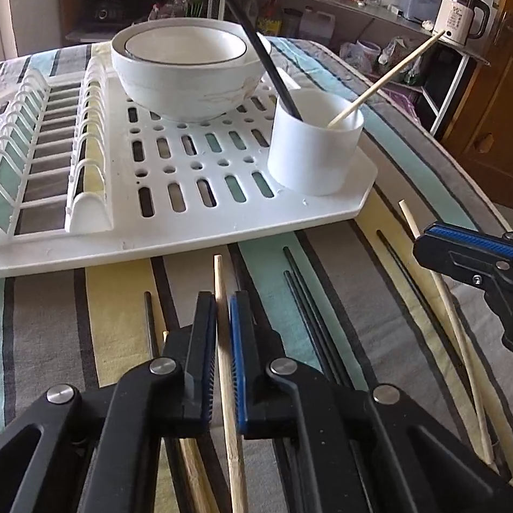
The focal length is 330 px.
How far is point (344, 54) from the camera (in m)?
1.359
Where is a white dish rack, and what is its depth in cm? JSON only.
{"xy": [60, 172], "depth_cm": 24.7}
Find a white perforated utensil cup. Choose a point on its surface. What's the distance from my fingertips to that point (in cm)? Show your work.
Where the fingertips would meet: at (224, 301), depth: about 13.1 cm
White perforated utensil cup: at (308, 156), depth: about 22.7 cm
Forward = object depth - fingertip depth = 22.7 - 13.1 = 9.6 cm
Right of the fingertips: about 5.9 cm
Down from the fingertips: about -7.7 cm
Total distance = sqrt(forward^2 + right^2 + down^2) = sqrt(9.6^2 + 5.9^2 + (-7.7)^2) = 13.6 cm
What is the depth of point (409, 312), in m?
0.202
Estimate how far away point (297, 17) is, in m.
1.317
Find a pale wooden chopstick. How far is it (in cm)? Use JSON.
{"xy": [353, 106], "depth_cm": 23.6}
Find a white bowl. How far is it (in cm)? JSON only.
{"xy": [188, 92], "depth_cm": 25.6}
